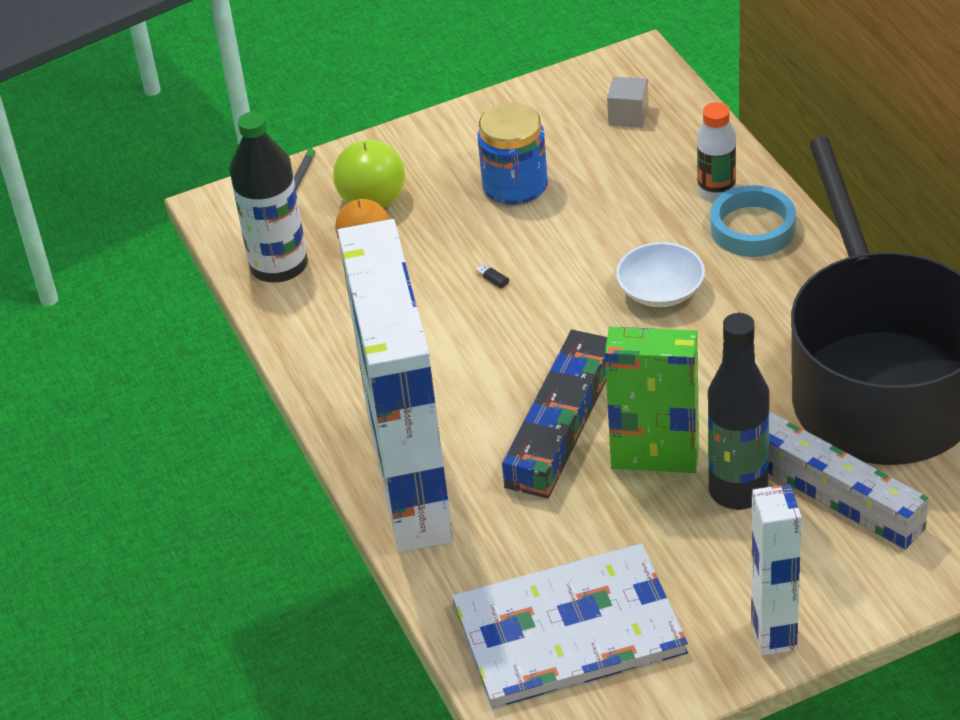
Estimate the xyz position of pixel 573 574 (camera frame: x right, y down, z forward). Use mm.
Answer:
(92, 210, 2202)

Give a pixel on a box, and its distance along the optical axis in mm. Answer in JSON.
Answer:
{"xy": [845, 483], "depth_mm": 2216}

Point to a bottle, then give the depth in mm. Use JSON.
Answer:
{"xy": [267, 204], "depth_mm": 2484}

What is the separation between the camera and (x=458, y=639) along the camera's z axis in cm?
217.6

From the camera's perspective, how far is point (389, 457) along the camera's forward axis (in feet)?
7.096

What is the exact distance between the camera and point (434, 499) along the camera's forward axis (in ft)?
7.269

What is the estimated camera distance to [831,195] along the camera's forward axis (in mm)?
2405

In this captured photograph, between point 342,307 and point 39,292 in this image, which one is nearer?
point 342,307

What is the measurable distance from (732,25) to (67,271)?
4.034 ft

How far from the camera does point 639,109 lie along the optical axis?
2.694m

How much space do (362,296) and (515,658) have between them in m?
0.373

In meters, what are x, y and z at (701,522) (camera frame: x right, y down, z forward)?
(0.222, 0.163, 2.258)

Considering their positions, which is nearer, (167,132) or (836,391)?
(836,391)

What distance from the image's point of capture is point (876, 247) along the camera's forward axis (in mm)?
2780

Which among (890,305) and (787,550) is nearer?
(787,550)

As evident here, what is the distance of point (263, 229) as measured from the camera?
2.509 metres

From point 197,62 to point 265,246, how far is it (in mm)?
1515

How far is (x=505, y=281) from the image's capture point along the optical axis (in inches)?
99.46

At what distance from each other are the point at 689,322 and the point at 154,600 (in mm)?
992
